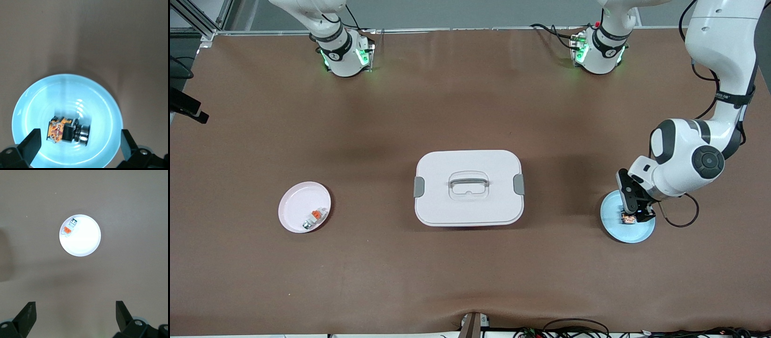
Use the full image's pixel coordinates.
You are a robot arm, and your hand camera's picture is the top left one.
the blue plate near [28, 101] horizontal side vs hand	left
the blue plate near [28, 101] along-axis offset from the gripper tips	0.067m
